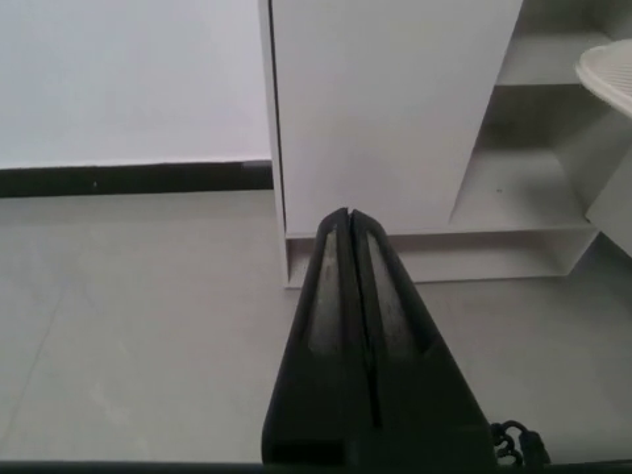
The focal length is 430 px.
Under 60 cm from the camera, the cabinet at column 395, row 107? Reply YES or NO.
YES
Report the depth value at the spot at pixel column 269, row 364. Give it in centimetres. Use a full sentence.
From the lens, the spot at pixel column 269, row 364 is about 60.3 cm away.
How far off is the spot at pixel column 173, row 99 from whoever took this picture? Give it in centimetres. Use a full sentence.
The z-distance from the camera to the spot at pixel column 173, row 99 is 69.7 cm.
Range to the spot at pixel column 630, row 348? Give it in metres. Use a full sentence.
Seen from the camera, the spot at pixel column 630, row 348 lies at a depth of 0.627 m.
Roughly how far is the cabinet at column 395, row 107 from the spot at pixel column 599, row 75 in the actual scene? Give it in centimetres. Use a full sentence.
distance from the cabinet at column 395, row 107 to the spot at pixel column 599, row 75 is roughly 18.2 cm
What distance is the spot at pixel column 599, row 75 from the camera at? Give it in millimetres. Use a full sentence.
The spot at pixel column 599, row 75 is at a depth of 336 mm.
